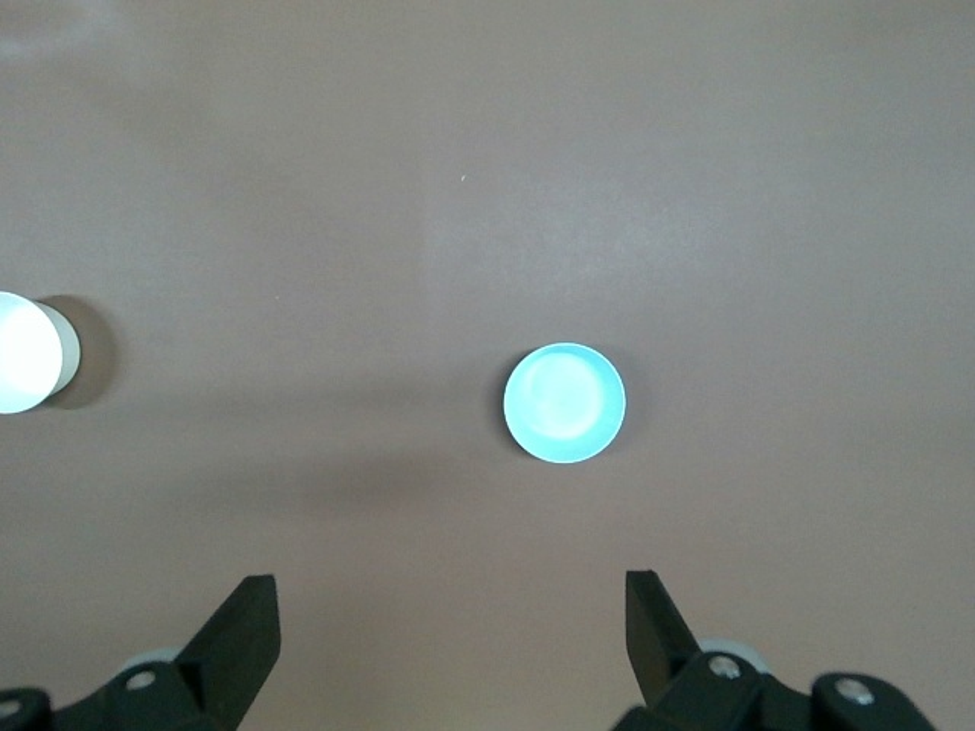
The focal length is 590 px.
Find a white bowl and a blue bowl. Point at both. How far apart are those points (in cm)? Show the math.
White bowl: pixel (22, 354), depth ~ 57.7 cm
Blue bowl: pixel (564, 402), depth ~ 60.9 cm
Difference in the image plane ~ 54.2 cm
Depth difference = 60.9 - 57.7 = 3.2 cm
Total distance = sqrt(difference in the image plane**2 + depth difference**2) = sqrt(54.2**2 + 3.2**2) = 54.3 cm
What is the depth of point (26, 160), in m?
0.591
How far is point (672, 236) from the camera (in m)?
0.599
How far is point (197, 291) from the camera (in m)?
0.606
